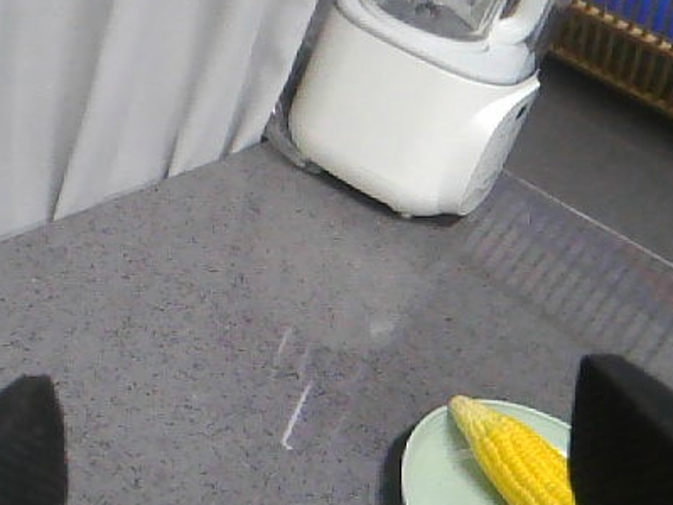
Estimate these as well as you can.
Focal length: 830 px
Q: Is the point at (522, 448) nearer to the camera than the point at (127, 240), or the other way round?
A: point at (522, 448)
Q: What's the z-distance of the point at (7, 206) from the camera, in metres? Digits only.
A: 0.596
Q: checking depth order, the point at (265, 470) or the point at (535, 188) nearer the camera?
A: point at (265, 470)
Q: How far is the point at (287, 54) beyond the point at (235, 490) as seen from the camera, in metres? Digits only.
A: 0.279
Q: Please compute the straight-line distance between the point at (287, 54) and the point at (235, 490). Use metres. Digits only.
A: 0.431
